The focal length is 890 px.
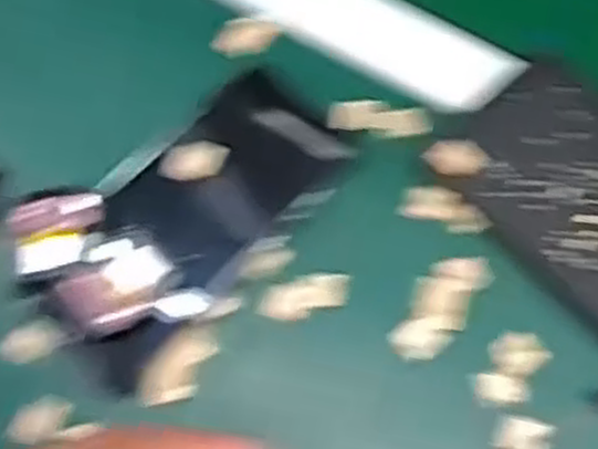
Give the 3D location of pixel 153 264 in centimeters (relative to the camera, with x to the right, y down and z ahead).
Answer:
(-6.6, 1.8, 42.8)

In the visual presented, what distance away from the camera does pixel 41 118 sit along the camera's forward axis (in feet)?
2.064

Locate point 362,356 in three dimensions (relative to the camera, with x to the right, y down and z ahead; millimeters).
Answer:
(31, 62, 428)

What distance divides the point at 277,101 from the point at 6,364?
0.178 m

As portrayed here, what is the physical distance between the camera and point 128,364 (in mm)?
425

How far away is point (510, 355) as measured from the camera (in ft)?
1.353

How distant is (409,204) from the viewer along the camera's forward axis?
444 millimetres

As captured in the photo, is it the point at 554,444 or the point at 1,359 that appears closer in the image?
the point at 554,444

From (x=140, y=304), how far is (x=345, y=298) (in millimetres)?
94

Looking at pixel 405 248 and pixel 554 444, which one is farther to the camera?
pixel 405 248

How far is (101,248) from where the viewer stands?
43.4 centimetres

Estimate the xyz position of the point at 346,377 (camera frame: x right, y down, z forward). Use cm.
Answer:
(2.3, 7.1, 42.7)

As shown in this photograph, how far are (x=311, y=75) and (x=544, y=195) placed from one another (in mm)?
139

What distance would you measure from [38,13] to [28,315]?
25.6cm

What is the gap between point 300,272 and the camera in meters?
0.436

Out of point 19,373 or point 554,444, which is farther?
point 19,373

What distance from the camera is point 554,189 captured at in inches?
16.66

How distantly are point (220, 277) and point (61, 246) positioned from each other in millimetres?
75

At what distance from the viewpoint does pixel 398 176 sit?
0.450 metres

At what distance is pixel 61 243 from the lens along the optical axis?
0.437m

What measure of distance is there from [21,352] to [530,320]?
0.237 meters
